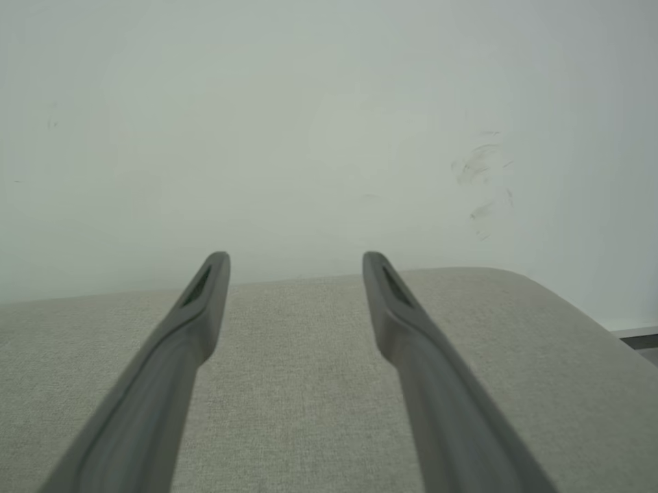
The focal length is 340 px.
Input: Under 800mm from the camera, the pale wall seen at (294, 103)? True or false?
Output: true
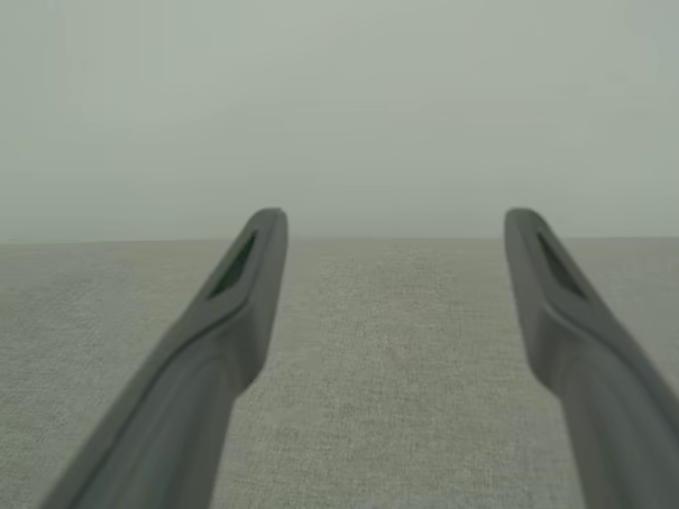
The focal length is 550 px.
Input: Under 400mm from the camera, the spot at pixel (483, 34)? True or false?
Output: false
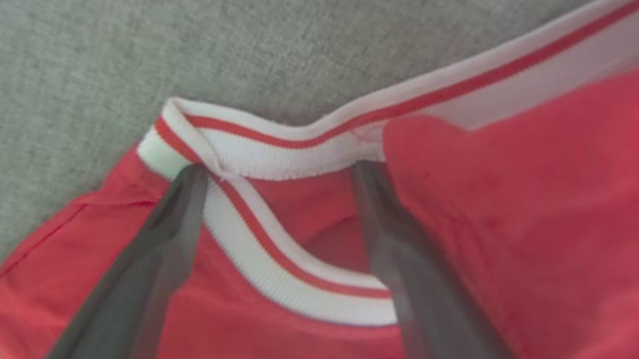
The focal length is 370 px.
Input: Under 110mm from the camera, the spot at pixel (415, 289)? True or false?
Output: true
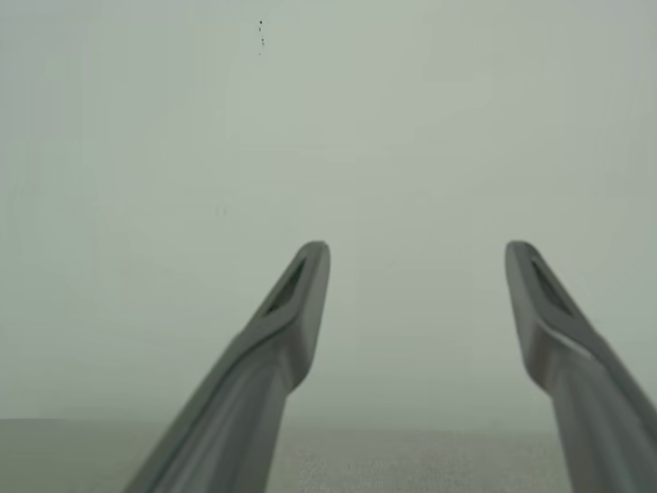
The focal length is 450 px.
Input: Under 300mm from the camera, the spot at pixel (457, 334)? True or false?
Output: false
